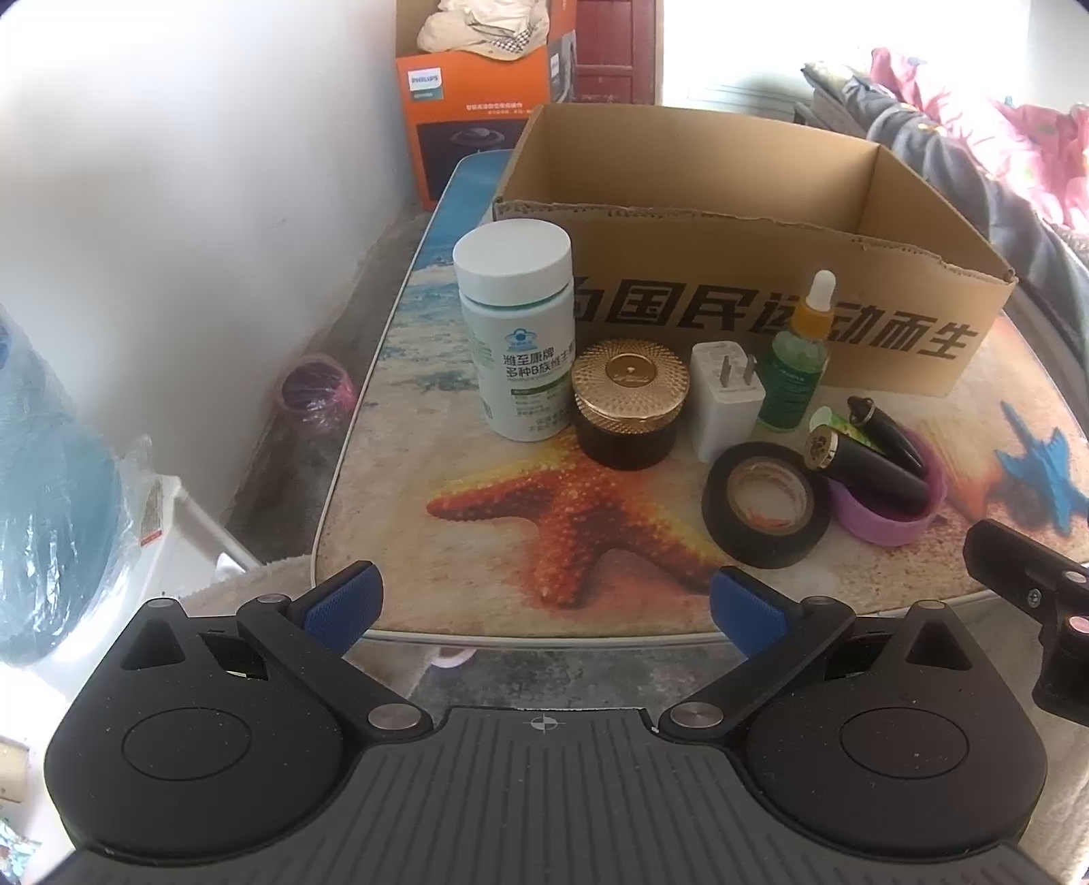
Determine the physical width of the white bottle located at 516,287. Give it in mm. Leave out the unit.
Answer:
46
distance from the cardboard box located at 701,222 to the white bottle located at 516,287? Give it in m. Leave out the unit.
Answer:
0.090
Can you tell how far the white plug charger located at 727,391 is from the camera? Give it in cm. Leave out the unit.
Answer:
21.9
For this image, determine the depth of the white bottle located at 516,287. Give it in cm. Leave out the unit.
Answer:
19.1
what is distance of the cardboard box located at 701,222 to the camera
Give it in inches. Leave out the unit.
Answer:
8.1
